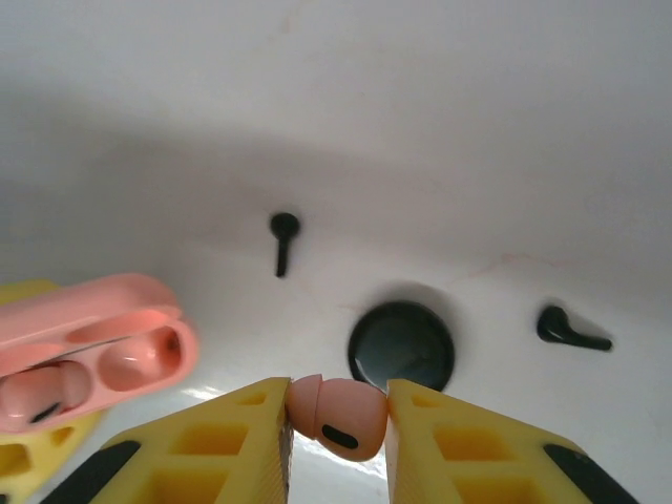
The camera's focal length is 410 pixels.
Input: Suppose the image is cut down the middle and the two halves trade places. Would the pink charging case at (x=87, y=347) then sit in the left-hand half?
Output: No
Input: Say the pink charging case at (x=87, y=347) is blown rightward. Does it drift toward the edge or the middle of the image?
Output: The middle
